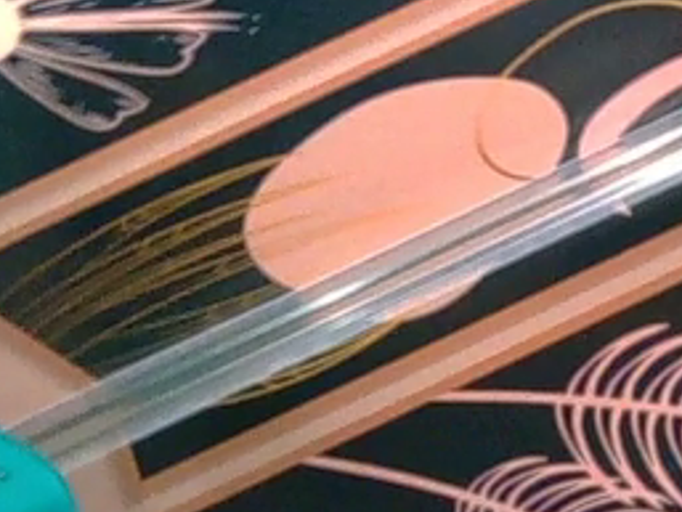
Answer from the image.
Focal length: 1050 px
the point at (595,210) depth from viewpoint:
33 inches
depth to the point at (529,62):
28 inches
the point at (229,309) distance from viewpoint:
33 inches
